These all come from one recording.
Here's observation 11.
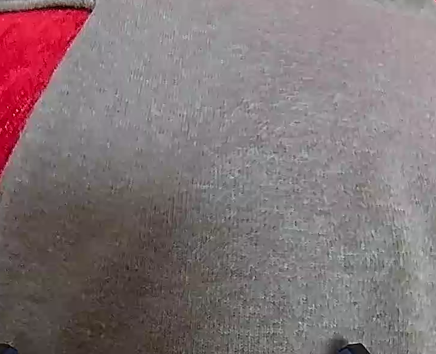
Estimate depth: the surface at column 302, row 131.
16.7 cm.

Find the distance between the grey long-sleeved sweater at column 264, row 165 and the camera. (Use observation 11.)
Roughly 15.0 cm from the viewpoint.

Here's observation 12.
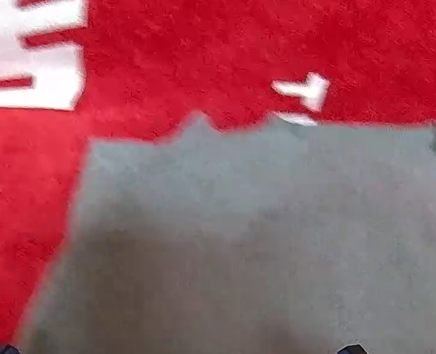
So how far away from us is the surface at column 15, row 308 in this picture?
14.9 cm.

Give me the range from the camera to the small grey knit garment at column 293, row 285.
Its depth is about 17.5 cm.

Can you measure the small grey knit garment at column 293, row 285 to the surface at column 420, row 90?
~18.8 cm

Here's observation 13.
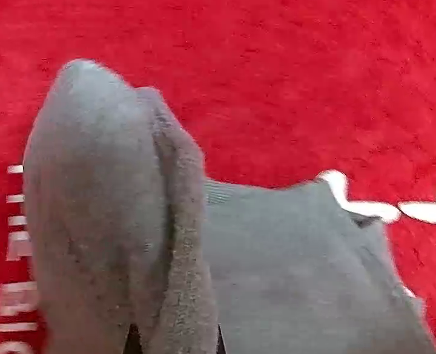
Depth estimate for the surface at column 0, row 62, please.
Depth: 21.6 cm.

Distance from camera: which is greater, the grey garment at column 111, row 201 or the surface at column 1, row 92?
The surface at column 1, row 92 is the more distant one.

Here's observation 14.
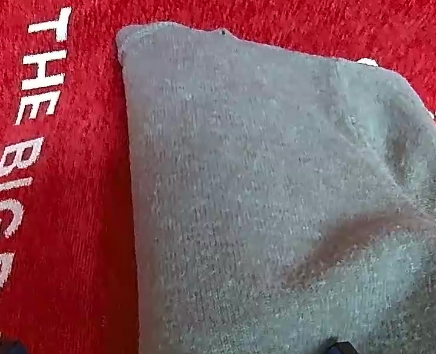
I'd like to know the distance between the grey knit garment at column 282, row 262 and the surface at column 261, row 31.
My estimate is 19.5 cm.

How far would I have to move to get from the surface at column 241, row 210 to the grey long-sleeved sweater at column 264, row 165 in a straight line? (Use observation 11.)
Around 2.4 cm.

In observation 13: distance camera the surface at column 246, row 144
Looks like 28.4 cm.

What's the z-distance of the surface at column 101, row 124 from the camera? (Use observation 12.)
It's about 27.9 cm away.

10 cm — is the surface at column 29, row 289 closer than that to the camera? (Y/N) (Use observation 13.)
N

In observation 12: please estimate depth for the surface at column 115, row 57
Its depth is about 28.6 cm.

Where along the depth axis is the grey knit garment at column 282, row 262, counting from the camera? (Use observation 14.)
The grey knit garment at column 282, row 262 sits about 12.4 cm away.

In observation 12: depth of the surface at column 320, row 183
Estimated at 24.1 cm.

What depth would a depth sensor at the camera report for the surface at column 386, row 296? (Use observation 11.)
Close to 11.9 cm.

